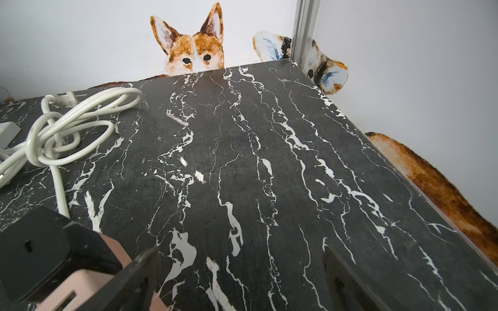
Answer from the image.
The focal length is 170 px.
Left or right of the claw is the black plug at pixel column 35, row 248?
left
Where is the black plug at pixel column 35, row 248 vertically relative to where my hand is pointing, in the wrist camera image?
up 0.6 centimeters
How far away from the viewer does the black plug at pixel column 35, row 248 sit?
about 9.2 centimeters
